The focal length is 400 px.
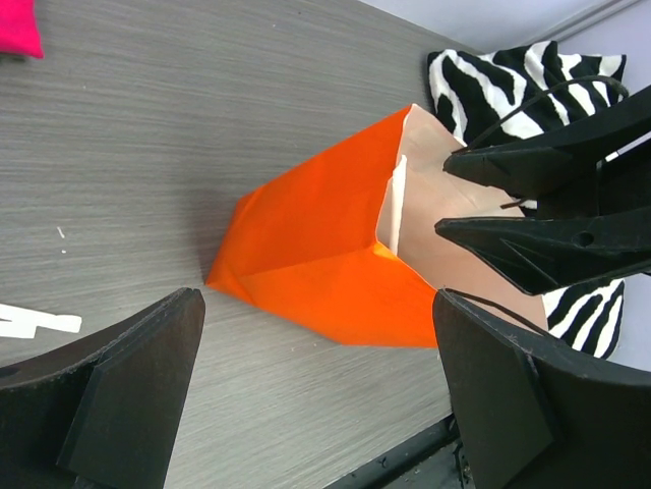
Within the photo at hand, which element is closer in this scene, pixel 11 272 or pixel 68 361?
pixel 68 361

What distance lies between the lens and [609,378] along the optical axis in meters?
0.065

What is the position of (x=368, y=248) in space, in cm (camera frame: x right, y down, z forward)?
(2.5, 0.1, 23.7)

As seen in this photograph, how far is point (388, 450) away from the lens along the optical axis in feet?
1.852

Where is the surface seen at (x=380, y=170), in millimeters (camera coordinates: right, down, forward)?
(35, -49, 260)

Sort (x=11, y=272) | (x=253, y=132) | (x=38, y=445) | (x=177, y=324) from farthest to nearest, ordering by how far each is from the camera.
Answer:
(x=253, y=132)
(x=11, y=272)
(x=177, y=324)
(x=38, y=445)

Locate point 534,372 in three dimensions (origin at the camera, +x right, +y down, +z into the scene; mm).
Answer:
(41, 25, 79)

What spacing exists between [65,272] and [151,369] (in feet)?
1.038

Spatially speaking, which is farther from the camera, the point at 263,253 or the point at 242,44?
the point at 242,44

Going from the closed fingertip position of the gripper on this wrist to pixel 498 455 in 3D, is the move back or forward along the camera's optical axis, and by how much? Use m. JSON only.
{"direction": "back", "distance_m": 0.055}

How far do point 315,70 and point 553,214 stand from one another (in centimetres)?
42.2

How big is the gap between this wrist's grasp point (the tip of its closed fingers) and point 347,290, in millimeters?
148

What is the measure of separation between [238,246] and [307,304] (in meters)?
0.092

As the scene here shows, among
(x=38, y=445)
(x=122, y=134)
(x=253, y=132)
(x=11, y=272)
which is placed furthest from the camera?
(x=253, y=132)

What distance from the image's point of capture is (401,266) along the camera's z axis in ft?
0.781

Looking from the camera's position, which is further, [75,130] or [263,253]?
[75,130]

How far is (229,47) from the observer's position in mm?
494

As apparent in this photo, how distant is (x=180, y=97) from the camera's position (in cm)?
44.7

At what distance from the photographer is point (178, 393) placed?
0.404ft

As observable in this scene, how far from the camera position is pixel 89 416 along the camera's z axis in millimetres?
76

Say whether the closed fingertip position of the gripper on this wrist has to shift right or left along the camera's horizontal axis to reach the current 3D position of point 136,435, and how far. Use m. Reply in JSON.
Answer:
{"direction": "left", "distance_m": 0.042}

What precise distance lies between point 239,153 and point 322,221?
242 mm

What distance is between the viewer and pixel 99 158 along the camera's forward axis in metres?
0.387

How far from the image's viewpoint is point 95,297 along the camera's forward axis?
368mm

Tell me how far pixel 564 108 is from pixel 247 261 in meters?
0.621

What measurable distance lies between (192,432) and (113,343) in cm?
36.7

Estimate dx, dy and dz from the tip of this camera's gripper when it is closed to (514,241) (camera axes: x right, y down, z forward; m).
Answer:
(0.115, -0.021, 0.087)
